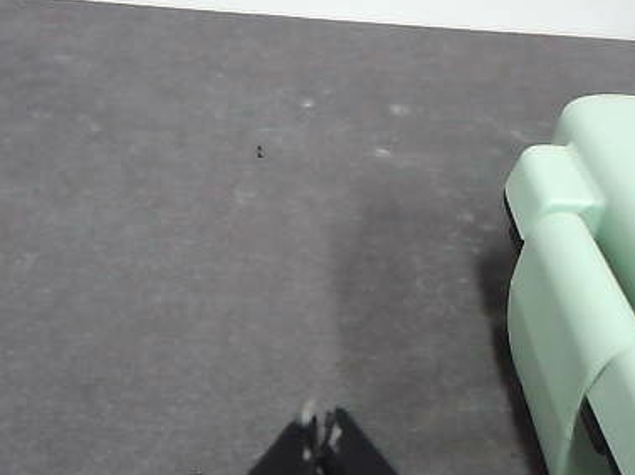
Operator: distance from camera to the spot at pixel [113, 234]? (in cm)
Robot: 37.3 cm
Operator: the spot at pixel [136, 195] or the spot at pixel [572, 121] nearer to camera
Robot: The spot at pixel [572, 121]
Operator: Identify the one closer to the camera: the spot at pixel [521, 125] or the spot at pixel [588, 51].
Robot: The spot at pixel [521, 125]
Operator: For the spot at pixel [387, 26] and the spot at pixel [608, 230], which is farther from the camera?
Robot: The spot at pixel [387, 26]
